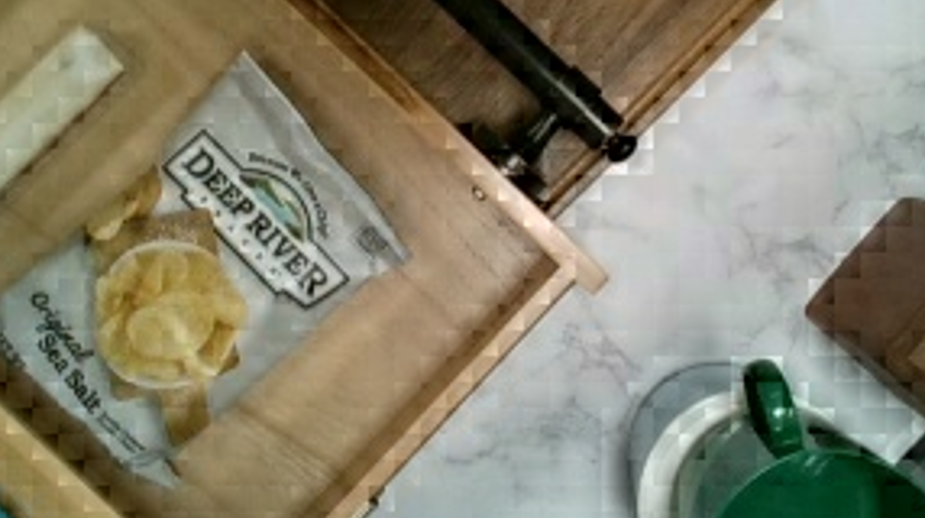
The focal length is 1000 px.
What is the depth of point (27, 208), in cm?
51.0
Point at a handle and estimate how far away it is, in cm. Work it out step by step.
Pixel: (771, 412)
Endpoints: (753, 362), (787, 453)
Span in pixels = sqrt((787 - 753)^2 + (453 - 362)^2) = 97 px
Real span ≈ 3.8 cm
Depth = focal length * real span / span in pixels = 1000 * 3.8 / 97 = 39.2 cm
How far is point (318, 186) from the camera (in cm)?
49.2
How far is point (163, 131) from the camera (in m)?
0.509
